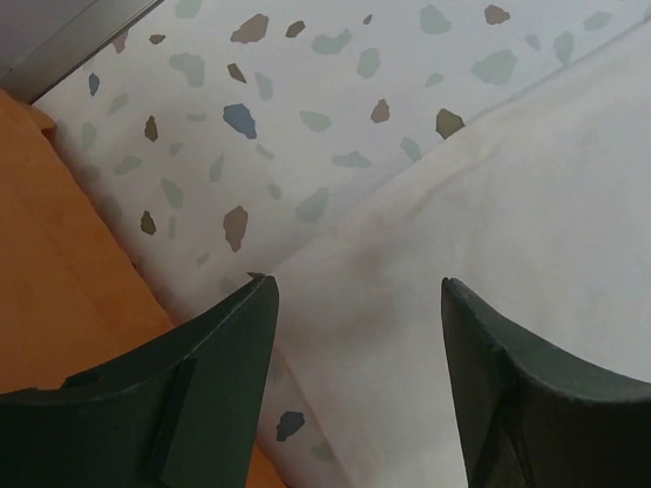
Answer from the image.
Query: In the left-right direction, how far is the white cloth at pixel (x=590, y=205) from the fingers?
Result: Estimate: 0.100 m right.
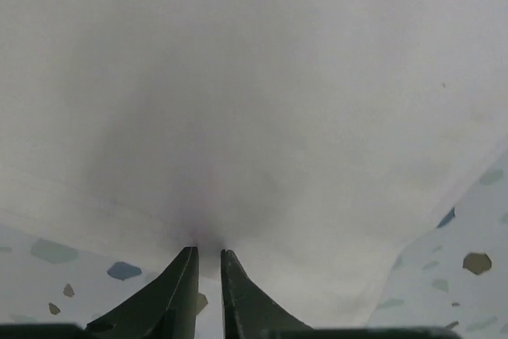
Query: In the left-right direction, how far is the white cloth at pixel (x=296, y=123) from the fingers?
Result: Estimate: 0.033 m right.
